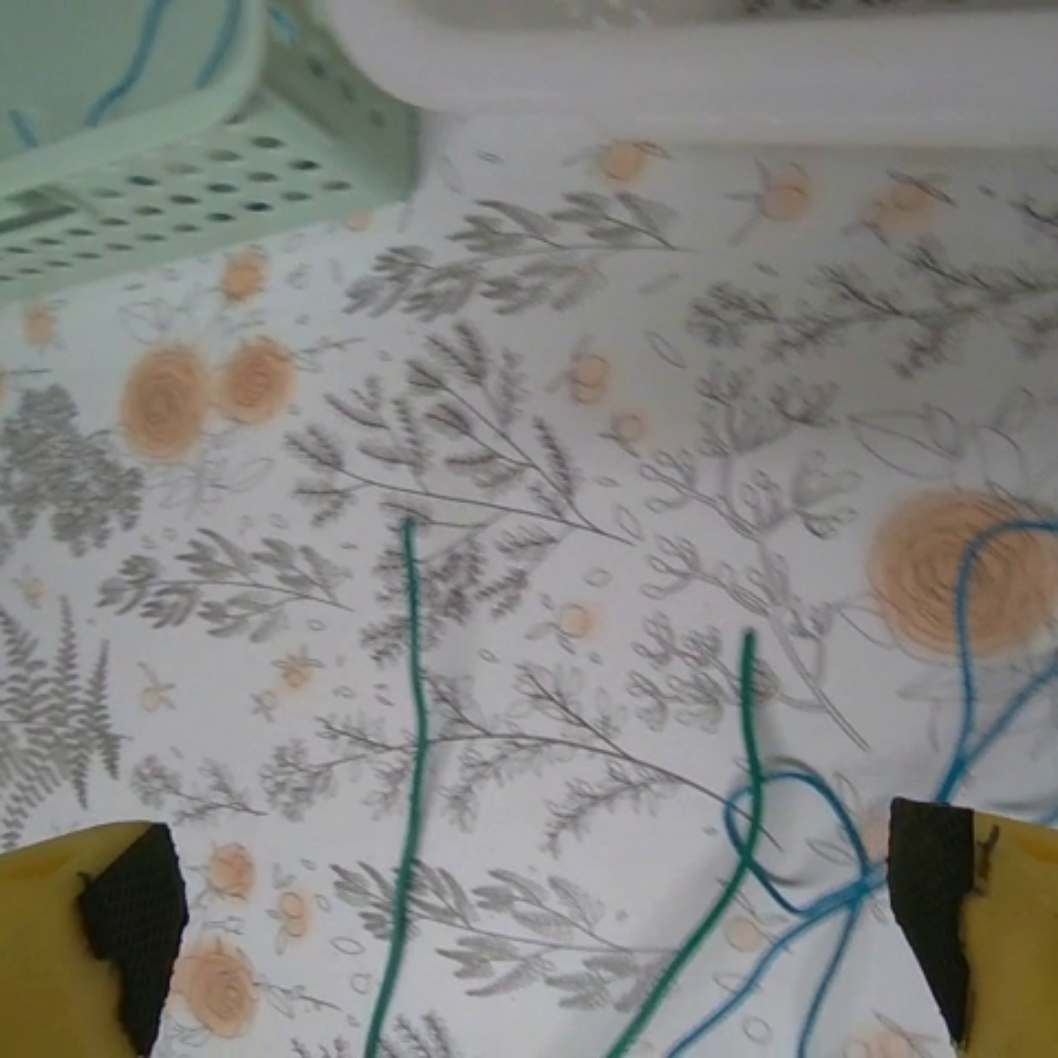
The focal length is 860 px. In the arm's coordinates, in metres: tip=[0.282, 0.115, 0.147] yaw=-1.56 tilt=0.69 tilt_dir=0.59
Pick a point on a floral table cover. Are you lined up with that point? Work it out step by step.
Floral table cover: at (545, 373)
Spot straight below the gripper: (759, 728)
Offset right in the image ≈ -0.054 m
Offset up in the image ≈ 0.099 m
Image right, in the arm's axes = (cos(yaw), sin(yaw)) = (cos(-1.56), sin(-1.56)) = (0.011, -1.000)
Image up, in the arm's axes = (-sin(yaw), cos(yaw)) = (1.000, 0.011)
Move = offset right · image right + offset up · image up = -0.054 · (0.011, -1.000) + 0.099 · (1.000, 0.011) = (0.098, 0.055) m
Goal = tip + move = (0.282, 0.115) + (0.098, 0.055) = (0.380, 0.170) m
Distance to move = √(0.098² + 0.055²) = 0.112 m
Lined up (within 0.02 m)? 0.112 ≥ 0.02, so no
